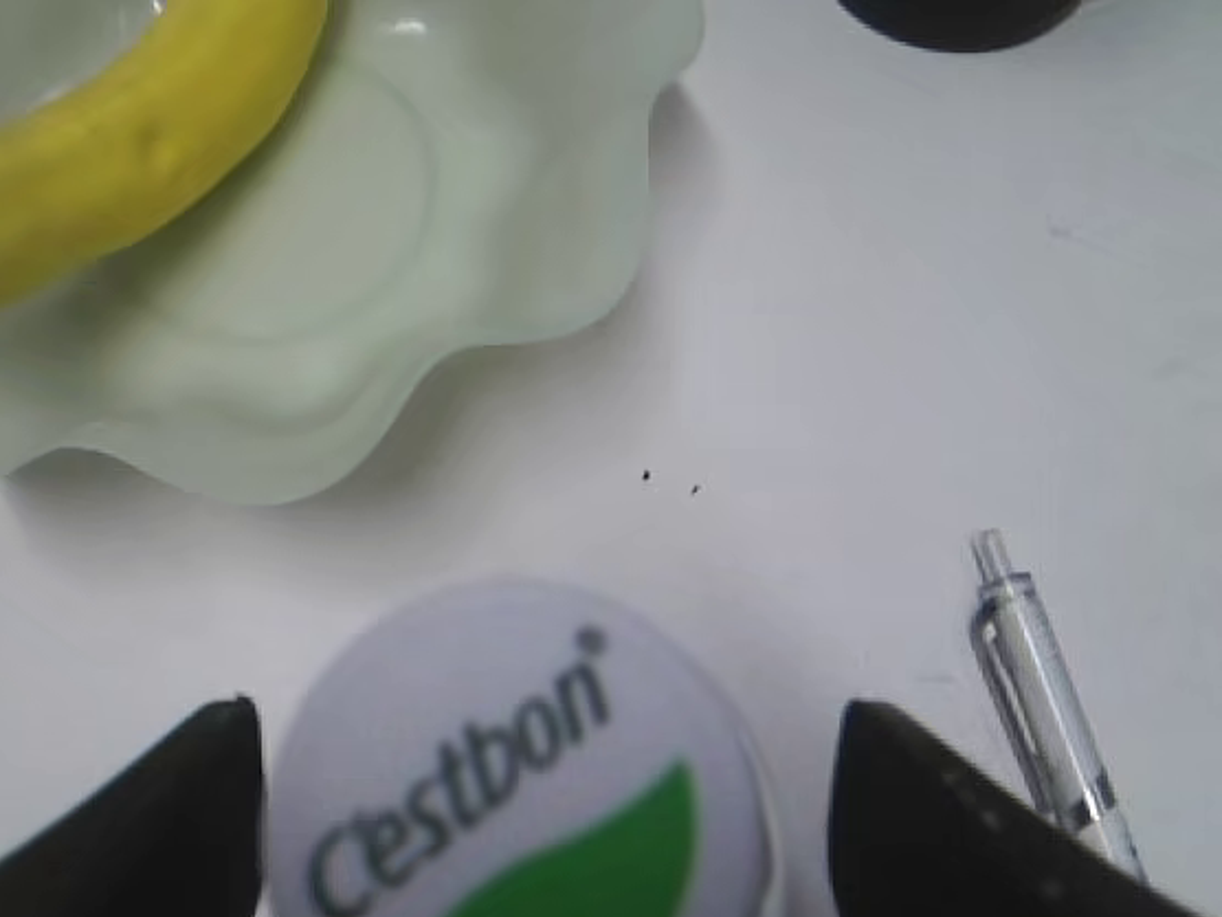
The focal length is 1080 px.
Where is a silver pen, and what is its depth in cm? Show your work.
Position in the image: (1047, 704)
Endpoints: (1002, 729), (1080, 699)
Apparent size = √((1080 − 1002)² + (729 − 699)²) = 84 px
True size ≈ 1.9 cm
Depth = focal length × true size / apparent size = 1080 × 1.9 / 84 = 24.4 cm
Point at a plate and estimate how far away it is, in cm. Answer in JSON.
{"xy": [478, 245], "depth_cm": 27.5}
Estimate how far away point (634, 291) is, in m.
0.275
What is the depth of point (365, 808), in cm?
7.2
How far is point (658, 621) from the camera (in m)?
0.247
